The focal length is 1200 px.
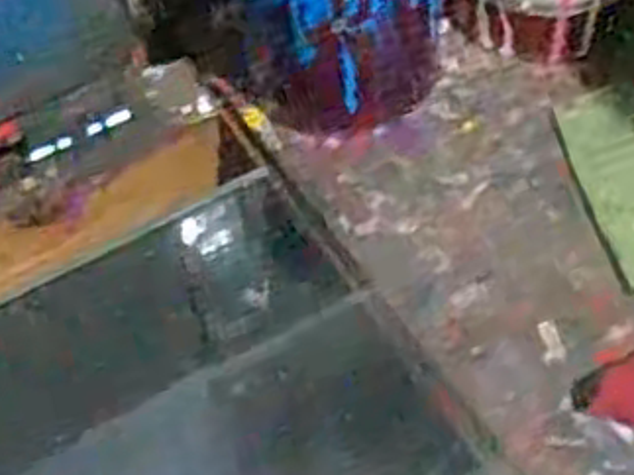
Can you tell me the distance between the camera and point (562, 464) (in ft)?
1.758

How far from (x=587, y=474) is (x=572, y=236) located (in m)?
0.123

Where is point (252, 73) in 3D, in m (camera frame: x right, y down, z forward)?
(-0.036, -0.091, 0.662)

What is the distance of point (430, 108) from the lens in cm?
66.1

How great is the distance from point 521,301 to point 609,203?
7.6cm

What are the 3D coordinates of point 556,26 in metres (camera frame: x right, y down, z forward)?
(0.129, -0.114, 0.652)

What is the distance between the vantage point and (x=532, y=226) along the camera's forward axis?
0.607 meters

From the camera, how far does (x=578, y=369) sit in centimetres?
56.1

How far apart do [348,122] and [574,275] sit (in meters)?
0.148

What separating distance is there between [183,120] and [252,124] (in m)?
0.047

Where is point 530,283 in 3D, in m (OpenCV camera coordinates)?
(0.102, 0.022, 0.587)

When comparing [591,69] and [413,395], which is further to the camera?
[591,69]

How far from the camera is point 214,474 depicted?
54.7 cm

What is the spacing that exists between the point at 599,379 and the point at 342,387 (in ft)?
0.381

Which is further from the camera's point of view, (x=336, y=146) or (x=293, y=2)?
(x=336, y=146)

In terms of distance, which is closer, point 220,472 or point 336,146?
point 220,472

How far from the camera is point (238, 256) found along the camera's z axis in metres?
0.628

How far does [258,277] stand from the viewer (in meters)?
0.617

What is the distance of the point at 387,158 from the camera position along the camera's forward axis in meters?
0.641

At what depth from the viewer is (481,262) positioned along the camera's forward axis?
23.43 inches

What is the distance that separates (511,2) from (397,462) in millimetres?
255
